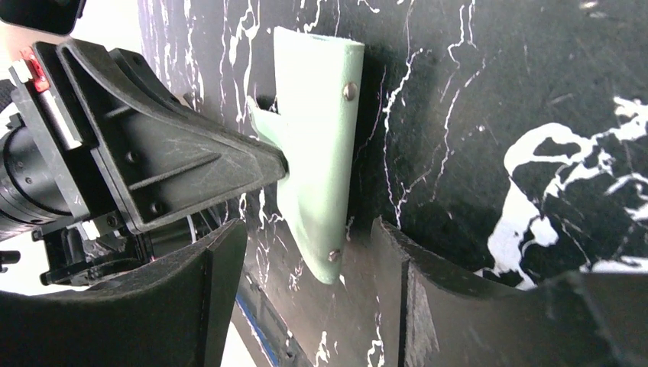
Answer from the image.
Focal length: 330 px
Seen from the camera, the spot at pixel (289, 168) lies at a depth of 17cm.
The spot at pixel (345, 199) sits 14cm from the camera.
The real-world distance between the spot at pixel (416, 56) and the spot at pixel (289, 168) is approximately 8cm.
